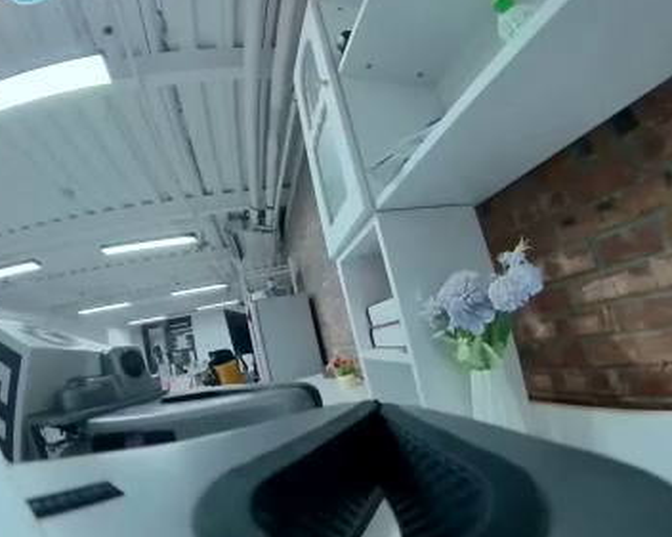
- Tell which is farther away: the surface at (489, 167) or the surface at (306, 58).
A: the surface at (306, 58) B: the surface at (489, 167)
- A
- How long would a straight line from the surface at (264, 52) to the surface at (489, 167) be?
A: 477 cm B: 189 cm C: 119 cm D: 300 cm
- B
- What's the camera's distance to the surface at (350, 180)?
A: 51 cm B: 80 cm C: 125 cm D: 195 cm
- A
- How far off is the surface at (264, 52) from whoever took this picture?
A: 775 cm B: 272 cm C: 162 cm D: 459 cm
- C
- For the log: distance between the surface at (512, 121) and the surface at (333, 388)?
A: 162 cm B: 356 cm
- A
